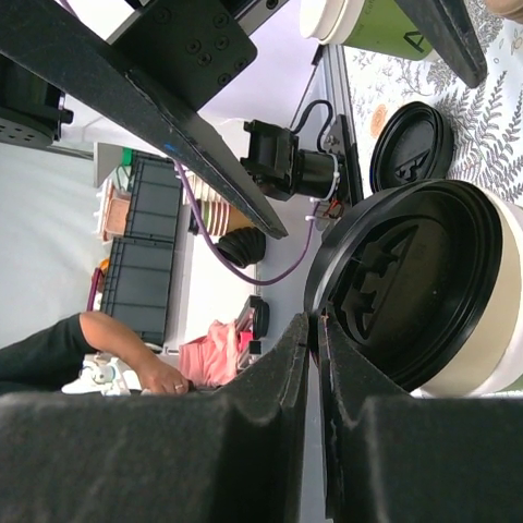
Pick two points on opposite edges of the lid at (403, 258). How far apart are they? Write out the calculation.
True span ≈ 5.7 cm
Edge pixels: (348, 213), (479, 320)
Span in pixels = √((479 - 348)² + (320 - 213)²) = 169 px
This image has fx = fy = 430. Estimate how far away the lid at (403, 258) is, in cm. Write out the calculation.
Distance = focal length × true span / span in pixels = 430 × 5.7 / 169 = 14.5 cm
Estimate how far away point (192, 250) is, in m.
2.530
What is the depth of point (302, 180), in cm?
56.5
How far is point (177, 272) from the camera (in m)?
2.443
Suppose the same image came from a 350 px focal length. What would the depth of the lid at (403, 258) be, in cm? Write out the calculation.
Distance = focal length × true span / span in pixels = 350 × 5.7 / 169 = 11.8 cm
